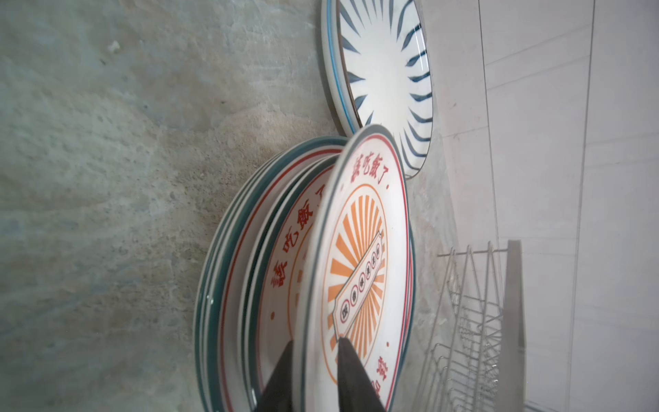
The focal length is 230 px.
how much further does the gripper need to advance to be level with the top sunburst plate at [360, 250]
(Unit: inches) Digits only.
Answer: 2.2
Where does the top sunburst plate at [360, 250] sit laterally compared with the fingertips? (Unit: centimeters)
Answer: 2.7 right
